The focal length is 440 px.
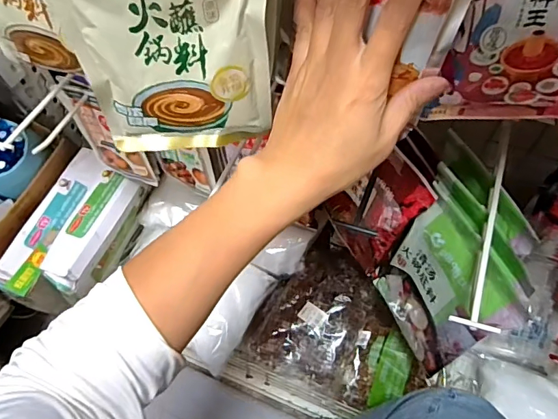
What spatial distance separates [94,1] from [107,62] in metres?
0.042

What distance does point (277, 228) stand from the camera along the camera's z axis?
29.7cm

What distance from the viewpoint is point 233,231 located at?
0.954ft

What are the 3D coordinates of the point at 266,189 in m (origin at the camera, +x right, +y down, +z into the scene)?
(-0.008, -0.013, 0.294)

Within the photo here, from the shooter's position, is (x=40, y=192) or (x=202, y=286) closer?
(x=202, y=286)

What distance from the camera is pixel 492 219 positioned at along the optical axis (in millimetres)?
409

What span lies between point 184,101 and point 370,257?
0.393 meters

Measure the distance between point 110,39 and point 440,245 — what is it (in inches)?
14.56

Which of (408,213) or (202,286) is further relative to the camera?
(408,213)

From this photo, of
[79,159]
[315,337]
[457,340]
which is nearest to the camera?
[457,340]

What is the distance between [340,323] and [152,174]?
36.5cm

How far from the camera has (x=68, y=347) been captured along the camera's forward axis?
28.2cm

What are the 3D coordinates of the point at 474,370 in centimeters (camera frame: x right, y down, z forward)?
(31.5, 25.9, 71.6)

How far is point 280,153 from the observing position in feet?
0.971

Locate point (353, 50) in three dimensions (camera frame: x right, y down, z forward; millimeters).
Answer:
(47, -100, 278)

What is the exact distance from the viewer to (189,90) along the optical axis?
0.309m

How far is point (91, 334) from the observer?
28.6cm

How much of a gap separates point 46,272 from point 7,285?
5.8 centimetres

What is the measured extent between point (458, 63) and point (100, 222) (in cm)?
56.0

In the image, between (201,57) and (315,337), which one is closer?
(201,57)

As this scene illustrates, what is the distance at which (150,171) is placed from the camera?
657mm

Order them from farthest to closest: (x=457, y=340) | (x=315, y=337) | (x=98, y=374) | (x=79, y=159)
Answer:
1. (x=79, y=159)
2. (x=315, y=337)
3. (x=457, y=340)
4. (x=98, y=374)

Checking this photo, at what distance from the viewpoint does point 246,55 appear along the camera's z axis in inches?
11.70
